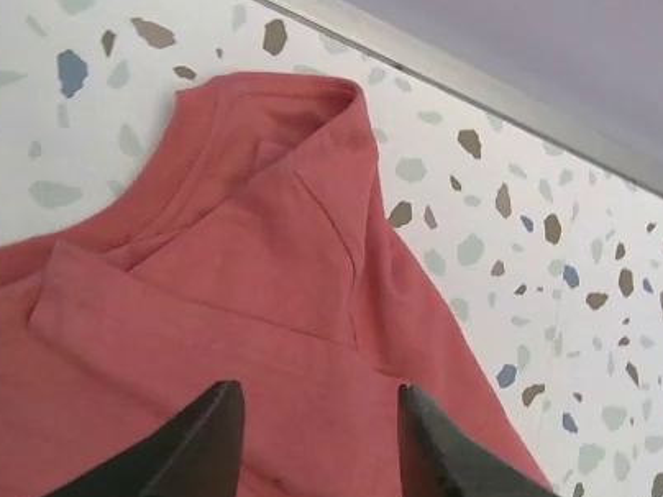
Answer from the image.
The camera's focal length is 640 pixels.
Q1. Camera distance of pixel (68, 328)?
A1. 27.0 cm

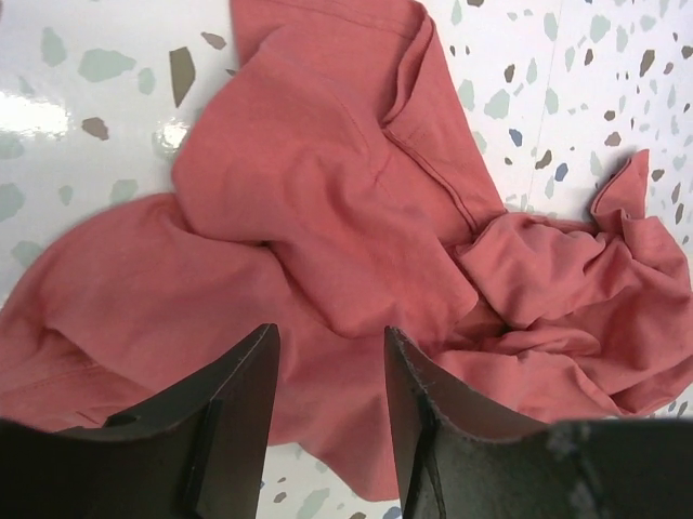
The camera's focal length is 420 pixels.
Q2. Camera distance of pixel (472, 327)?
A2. 30.2 cm

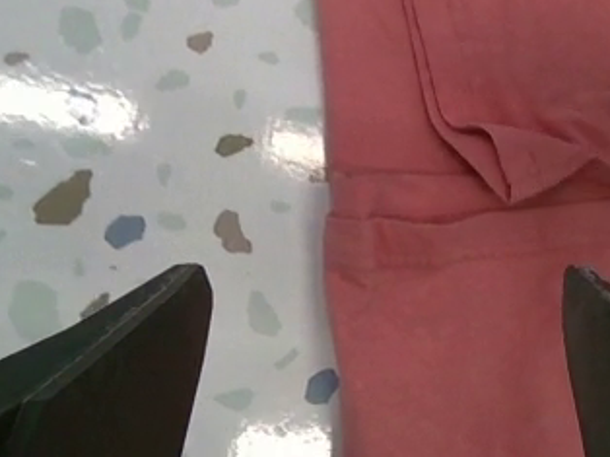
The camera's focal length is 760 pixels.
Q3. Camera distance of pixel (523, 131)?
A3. 32.0 cm

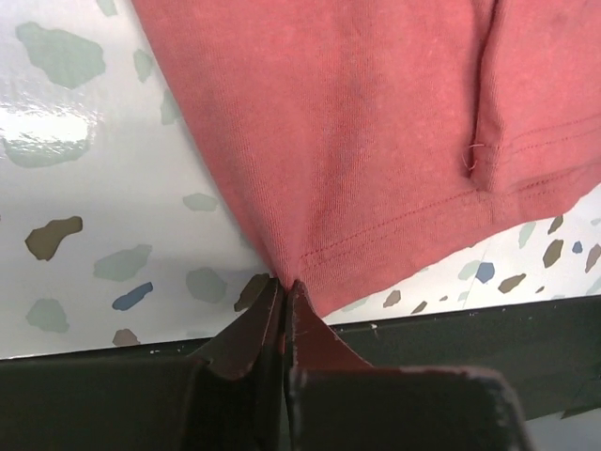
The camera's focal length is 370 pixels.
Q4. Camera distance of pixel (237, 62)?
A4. 10.8 cm

